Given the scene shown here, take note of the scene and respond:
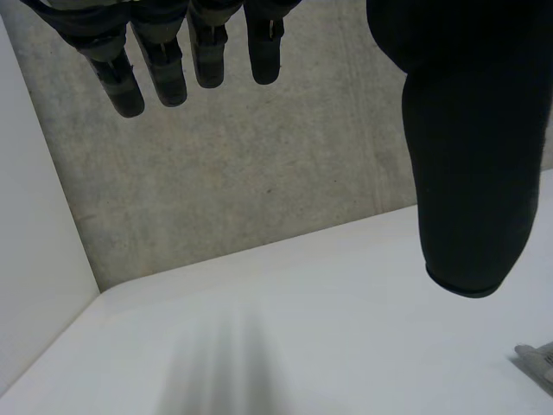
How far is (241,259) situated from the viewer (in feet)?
2.028

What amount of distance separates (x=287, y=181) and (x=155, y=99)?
0.280 meters

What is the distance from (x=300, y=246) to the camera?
0.615m

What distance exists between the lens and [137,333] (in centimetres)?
44.8

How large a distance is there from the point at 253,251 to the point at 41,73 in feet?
1.577

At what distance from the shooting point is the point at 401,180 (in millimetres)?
684

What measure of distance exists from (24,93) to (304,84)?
0.482m

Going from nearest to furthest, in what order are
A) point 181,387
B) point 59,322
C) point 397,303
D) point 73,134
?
point 181,387
point 397,303
point 59,322
point 73,134

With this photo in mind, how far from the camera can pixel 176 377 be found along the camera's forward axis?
1.142 feet

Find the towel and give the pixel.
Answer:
[539, 362]

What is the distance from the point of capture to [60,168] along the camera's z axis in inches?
23.73

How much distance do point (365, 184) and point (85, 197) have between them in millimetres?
529

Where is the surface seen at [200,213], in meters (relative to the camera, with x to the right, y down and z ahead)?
(-0.147, 0.005, 0.646)

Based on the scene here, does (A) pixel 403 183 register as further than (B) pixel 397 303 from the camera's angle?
Yes

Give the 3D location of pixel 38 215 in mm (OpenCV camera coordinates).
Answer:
(-363, 8, 512)

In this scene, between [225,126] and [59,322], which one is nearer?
[59,322]

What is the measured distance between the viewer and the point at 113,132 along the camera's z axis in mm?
604

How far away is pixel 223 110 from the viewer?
24.42 inches
